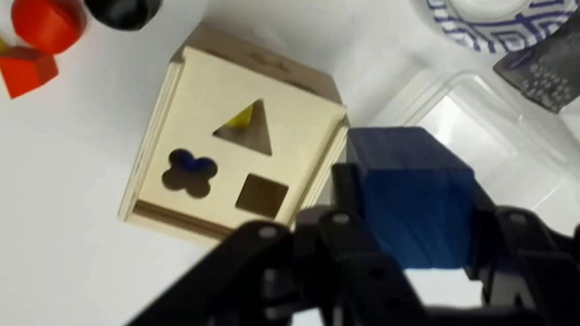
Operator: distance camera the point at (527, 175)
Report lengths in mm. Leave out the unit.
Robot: 556
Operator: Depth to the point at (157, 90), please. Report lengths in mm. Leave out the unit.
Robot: 500
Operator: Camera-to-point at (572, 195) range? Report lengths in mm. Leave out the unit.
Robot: 566
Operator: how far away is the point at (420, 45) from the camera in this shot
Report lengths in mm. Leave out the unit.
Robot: 487
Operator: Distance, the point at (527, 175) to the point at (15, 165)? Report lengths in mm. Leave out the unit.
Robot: 555
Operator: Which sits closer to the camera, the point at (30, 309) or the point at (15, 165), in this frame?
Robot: point at (15, 165)
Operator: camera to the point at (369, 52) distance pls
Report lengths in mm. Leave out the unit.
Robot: 489
